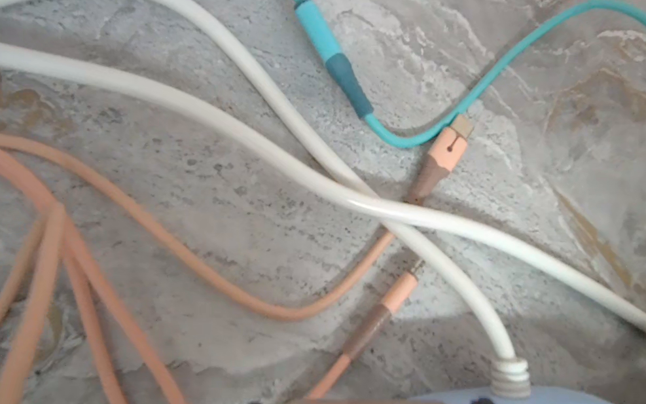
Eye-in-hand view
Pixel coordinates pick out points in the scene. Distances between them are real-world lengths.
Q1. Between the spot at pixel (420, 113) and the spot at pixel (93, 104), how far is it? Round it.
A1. I get 0.11 m.

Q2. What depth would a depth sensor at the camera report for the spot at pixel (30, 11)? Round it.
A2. 0.15 m.

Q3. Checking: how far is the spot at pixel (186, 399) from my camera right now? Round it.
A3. Approximately 0.14 m.

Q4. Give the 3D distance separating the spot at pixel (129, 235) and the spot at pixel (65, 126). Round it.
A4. Best guess: 0.04 m.

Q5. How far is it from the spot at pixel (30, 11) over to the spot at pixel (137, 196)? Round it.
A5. Looks like 0.06 m.

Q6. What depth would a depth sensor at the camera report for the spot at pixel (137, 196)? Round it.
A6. About 0.14 m from the camera.

